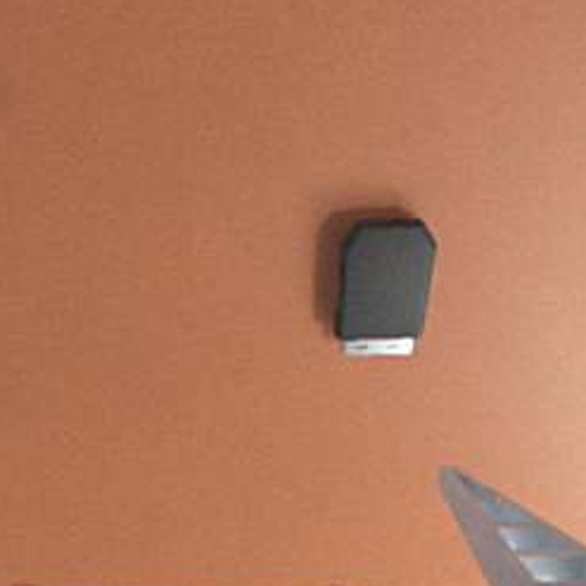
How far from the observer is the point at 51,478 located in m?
0.276

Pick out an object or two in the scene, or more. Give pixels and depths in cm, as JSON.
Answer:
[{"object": "plug", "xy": [383, 285], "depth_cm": 23.0}]

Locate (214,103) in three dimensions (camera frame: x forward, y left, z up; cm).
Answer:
(20.6, 2.2, 5.0)

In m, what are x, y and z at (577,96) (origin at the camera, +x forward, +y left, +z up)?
(0.214, -0.071, 0.049)

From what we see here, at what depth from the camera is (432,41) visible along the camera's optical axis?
0.203 meters

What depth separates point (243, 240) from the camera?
228mm

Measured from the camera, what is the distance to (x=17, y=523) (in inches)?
11.37

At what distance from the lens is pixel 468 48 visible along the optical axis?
0.205 m

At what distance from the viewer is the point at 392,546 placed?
306mm

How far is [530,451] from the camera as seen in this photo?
11.06 inches

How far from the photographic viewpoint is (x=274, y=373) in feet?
0.837
